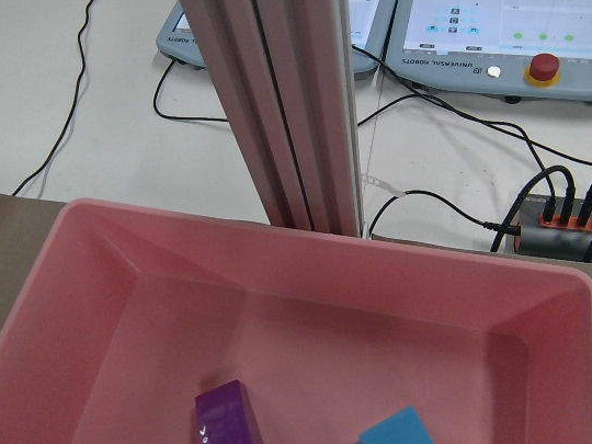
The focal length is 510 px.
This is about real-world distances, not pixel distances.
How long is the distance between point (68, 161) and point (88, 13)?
0.927ft

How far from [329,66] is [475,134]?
402mm

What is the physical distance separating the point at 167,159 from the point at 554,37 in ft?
1.568

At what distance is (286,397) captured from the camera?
354 mm

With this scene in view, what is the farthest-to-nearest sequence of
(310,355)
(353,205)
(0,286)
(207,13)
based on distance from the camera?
1. (0,286)
2. (310,355)
3. (353,205)
4. (207,13)

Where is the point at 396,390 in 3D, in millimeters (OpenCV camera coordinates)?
(68, 115, 345)

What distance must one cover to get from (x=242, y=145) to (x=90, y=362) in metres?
0.210

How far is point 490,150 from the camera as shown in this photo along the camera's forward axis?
1.805 feet

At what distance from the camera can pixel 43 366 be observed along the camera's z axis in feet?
1.082

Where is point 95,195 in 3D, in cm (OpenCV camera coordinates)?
(-23.6, -3.1, 60.7)

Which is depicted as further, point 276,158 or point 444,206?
point 444,206

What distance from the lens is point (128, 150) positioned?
633mm

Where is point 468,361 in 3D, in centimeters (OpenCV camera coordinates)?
(11.9, 9.6, 34.6)

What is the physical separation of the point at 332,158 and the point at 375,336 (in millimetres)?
155

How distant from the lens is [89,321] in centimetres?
36.7

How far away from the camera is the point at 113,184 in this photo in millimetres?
610

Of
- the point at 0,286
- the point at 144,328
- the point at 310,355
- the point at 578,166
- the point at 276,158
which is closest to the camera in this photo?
the point at 276,158

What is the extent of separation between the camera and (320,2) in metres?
0.183

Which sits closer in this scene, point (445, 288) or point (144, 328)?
point (445, 288)

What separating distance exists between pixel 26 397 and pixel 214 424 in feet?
0.379

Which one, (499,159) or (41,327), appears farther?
(499,159)

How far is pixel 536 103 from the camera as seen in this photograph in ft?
1.867

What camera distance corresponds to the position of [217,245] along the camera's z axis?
1.116ft
